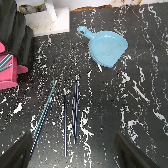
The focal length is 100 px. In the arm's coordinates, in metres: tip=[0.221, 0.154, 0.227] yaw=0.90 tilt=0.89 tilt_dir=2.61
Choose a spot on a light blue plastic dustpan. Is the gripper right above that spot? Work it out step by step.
Light blue plastic dustpan: at (107, 48)
Where the gripper would land: (85, 132)
Offset right in the image ≈ 0.097 m
Offset up in the image ≈ 0.284 m
Image right, in the arm's axes = (cos(yaw), sin(yaw)) = (cos(0.90), sin(0.90)) = (0.622, 0.783)
Image up, in the arm's axes = (-sin(yaw), cos(yaw)) = (-0.783, 0.622)
Move = offset right × image right + offset up × image up = 0.097 × (0.622, 0.783) + 0.284 × (-0.783, 0.622) = (-0.162, 0.253) m
Goal = tip + move = (0.221, 0.154) + (-0.162, 0.253) = (0.059, 0.407) m
Length of the move = √((-0.162)² + 0.253²) = 0.300 m
Lined up (within 0.02 m)? 0.300 ≥ 0.02, so no
